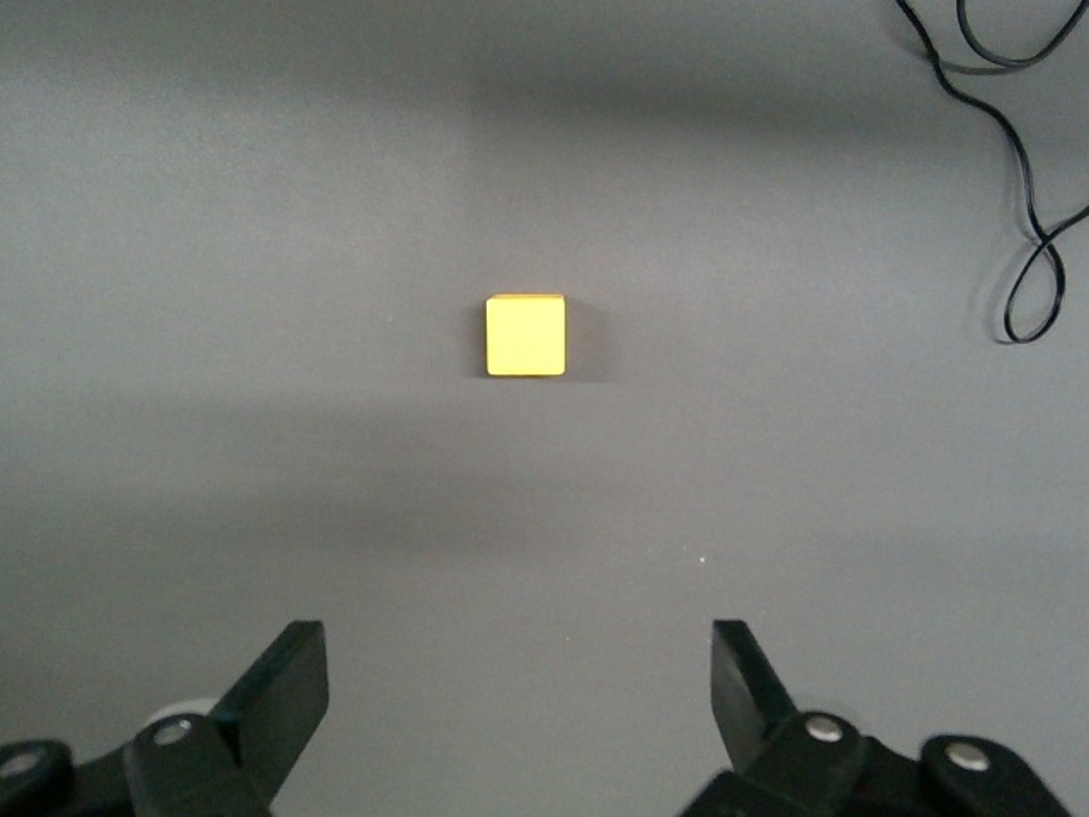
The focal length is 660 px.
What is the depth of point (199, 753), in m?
0.100
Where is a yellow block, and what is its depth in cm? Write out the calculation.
Position in the image: (528, 324)
Edges: (525, 295), (525, 375)
Span in the image = 375 − 295 = 80 px
Physical span ≈ 5.1 cm
Distance = focal length × physical span ÷ span in the image = 660 × 5.1 ÷ 80 = 42.1 cm
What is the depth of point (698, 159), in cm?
44.9
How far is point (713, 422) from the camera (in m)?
0.488
